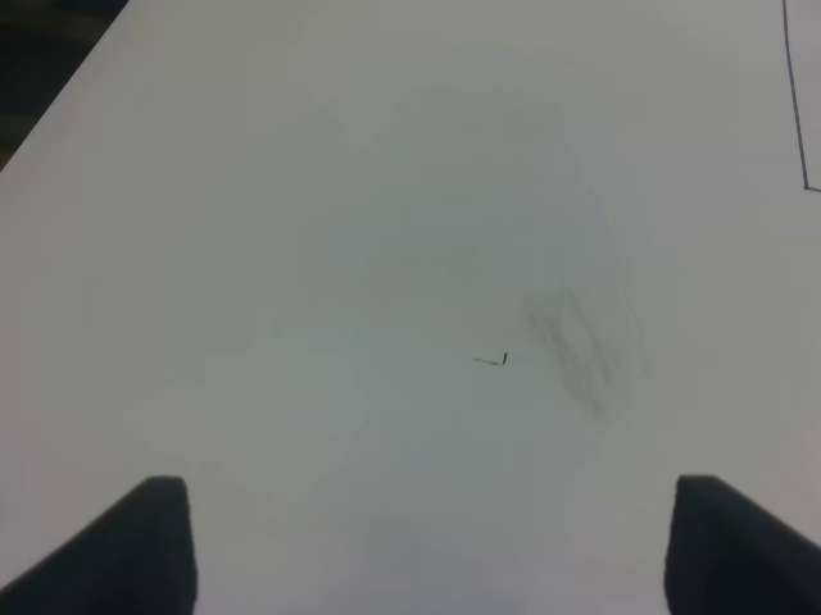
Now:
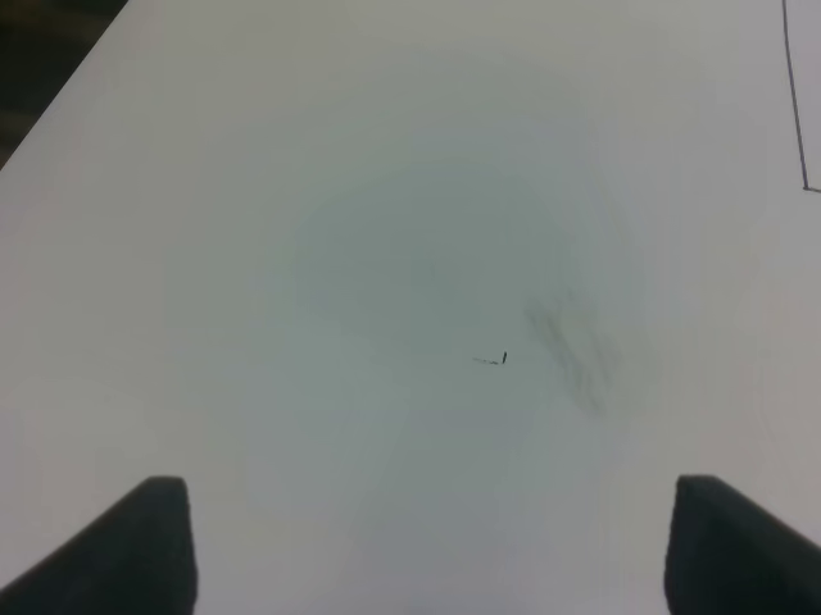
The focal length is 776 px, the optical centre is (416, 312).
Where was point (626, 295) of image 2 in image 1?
[626, 296]
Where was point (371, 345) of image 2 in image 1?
[371, 346]
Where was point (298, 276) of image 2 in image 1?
[298, 277]
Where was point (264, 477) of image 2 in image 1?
[265, 478]
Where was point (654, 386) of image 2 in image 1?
[654, 387]
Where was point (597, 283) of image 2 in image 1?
[597, 284]
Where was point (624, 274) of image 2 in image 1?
[624, 275]
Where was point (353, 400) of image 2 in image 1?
[353, 401]
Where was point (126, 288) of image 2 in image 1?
[126, 290]
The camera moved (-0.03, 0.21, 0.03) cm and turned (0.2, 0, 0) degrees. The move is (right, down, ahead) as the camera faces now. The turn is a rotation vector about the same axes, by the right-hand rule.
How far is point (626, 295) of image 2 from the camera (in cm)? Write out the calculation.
In image 1: (626, 296)
Lens distortion: small
Corrected for the turn = (626, 296) rotated by (-0.2, 0, 0) degrees = (626, 299)
Parallax in y = 299 - 295 = 4 px, too small to triangulate
Depth by eye ~ 45.5 cm
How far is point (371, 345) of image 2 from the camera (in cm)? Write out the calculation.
In image 1: (371, 346)
Lens distortion: small
Corrected for the turn = (371, 346) rotated by (-0.2, 0, 0) degrees = (371, 349)
Parallax in y = 349 - 345 = 4 px, too small to triangulate
Depth by eye ~ 42.9 cm
